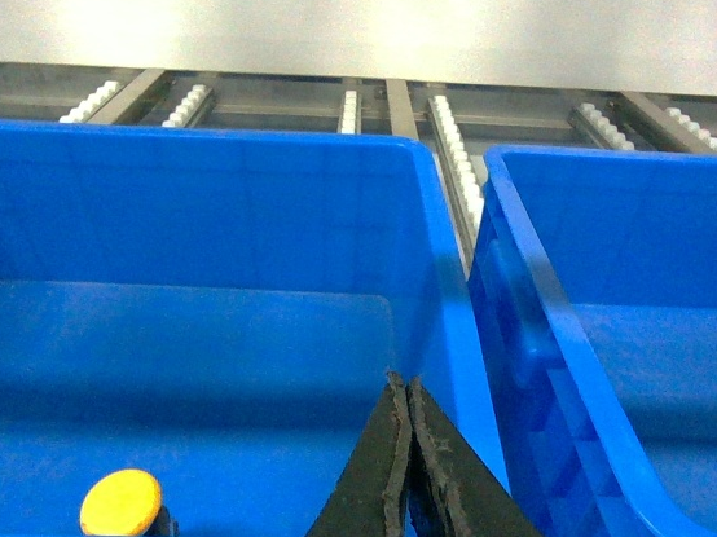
Is the gripper currently to the right of the yellow button at x=122, y=504, so that it must move left?
(A) No
(B) Yes
Answer:
B
If the gripper moves 1.7 in in the direction it points, is it still short of the yellow button at x=122, y=504, or not?
(A) No
(B) Yes
Answer:
B
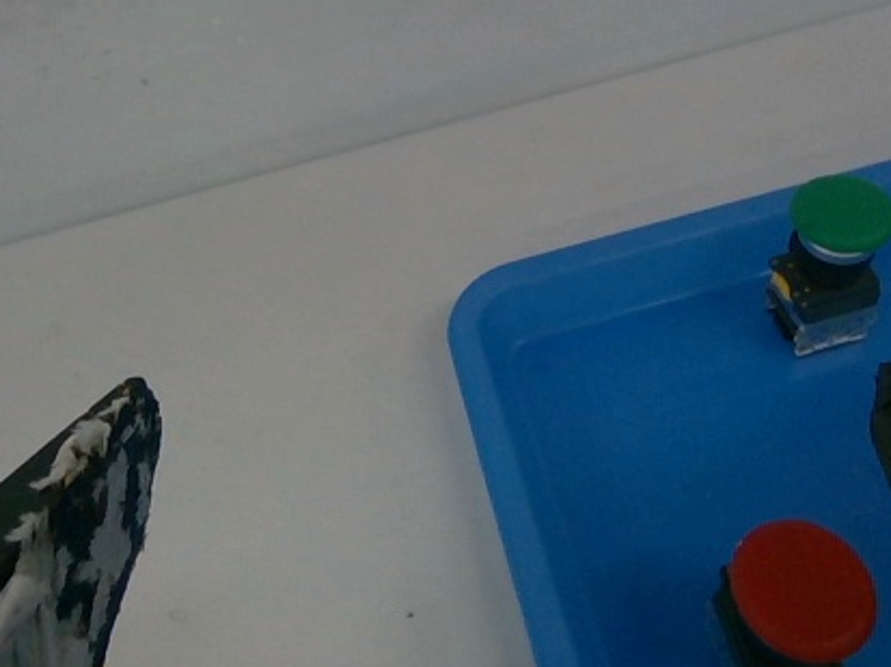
Is the gripper currently to the right of the green button at x=842, y=214, so that it must move left?
(A) Yes
(B) No
Answer:
B
If the gripper moves 20 in in the direction it points, is it still short of the green button at x=842, y=214, or not?
(A) Yes
(B) No
Answer:
B
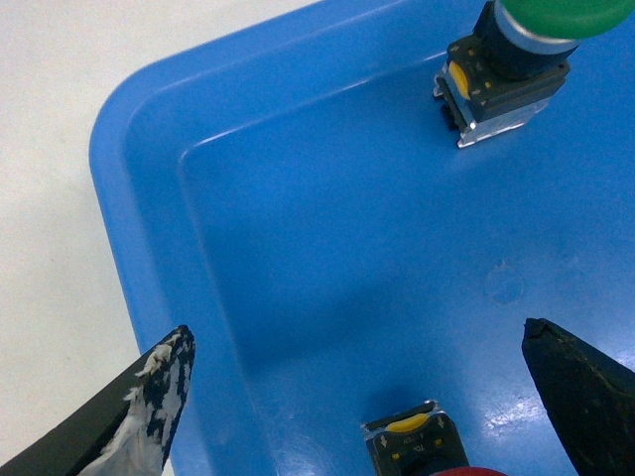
Is the gripper currently to the right of the yellow button at x=411, y=423, so that it must move left?
(A) Yes
(B) No
Answer:
B
If the gripper moves 0.88 in in the direction it points, is it still short of the yellow button at x=411, y=423, or not?
(A) Yes
(B) No
Answer:
B
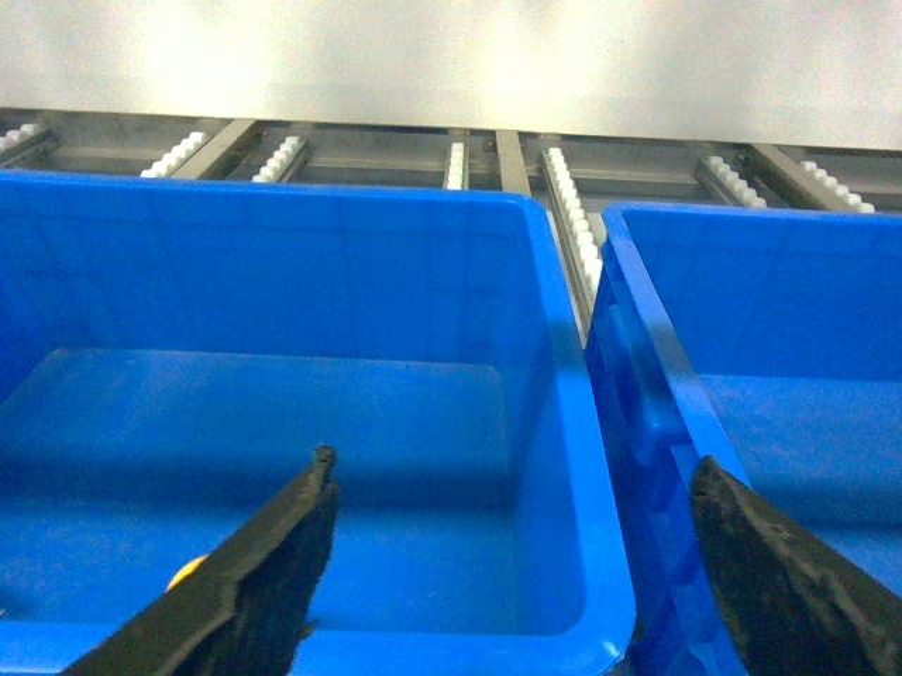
Is the gripper currently to the right of the blue crate at x=199, y=334, so that it must move left?
(A) Yes
(B) No
Answer:
A
If the gripper moves 6.4 in in the direction it points, is it still short of the blue crate at x=199, y=334, or not?
(A) No
(B) Yes
Answer:
B
